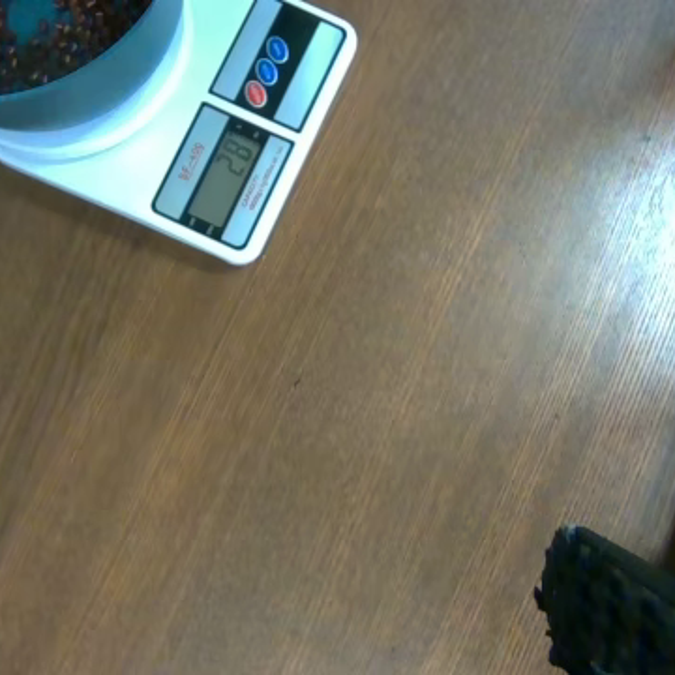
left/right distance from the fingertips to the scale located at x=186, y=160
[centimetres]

left by 4.7 cm

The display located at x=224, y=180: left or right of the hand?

left

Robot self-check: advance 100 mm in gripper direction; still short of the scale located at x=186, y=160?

yep

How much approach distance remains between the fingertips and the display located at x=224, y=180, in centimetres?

approx. 26.3 cm

